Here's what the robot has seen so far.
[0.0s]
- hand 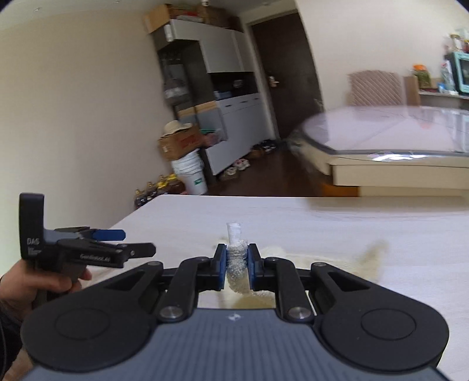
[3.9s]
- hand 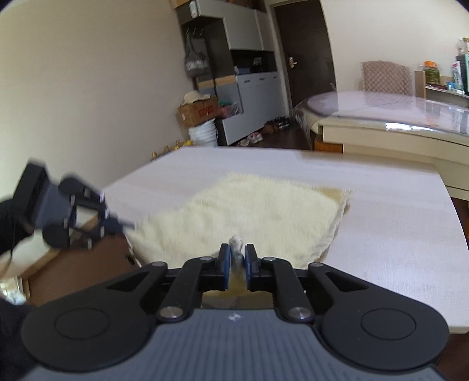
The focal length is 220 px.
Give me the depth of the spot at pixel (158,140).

approx. 203.3 centimeters

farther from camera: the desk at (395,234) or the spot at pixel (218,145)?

the spot at pixel (218,145)

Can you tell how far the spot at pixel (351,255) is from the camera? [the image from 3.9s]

approx. 21.3 centimeters

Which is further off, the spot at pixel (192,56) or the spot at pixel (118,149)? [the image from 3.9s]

the spot at pixel (192,56)

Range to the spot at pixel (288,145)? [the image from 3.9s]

approx. 241.1 centimeters

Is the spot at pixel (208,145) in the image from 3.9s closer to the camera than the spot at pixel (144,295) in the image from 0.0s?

no

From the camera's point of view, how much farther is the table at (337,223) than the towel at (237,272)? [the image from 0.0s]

approx. 17.7 centimeters

